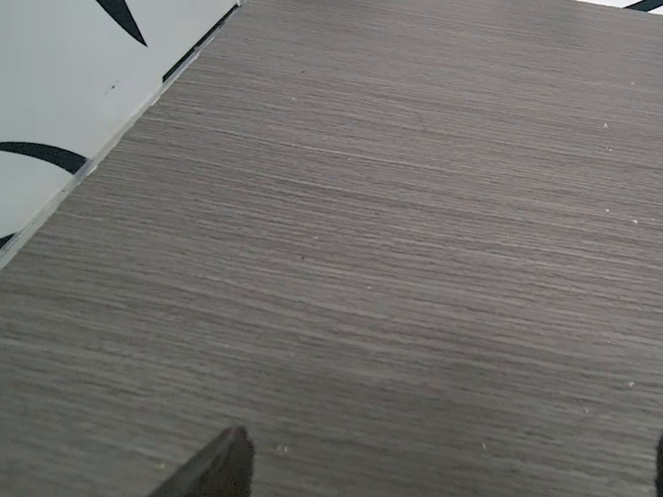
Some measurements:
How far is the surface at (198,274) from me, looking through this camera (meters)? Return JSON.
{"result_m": 0.213}
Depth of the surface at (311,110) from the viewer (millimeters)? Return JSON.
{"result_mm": 271}
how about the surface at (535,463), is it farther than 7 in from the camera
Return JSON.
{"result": false}
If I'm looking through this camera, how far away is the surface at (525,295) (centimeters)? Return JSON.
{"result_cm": 17.6}
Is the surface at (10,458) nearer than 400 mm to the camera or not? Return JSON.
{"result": true}
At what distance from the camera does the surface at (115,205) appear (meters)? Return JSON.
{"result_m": 0.247}
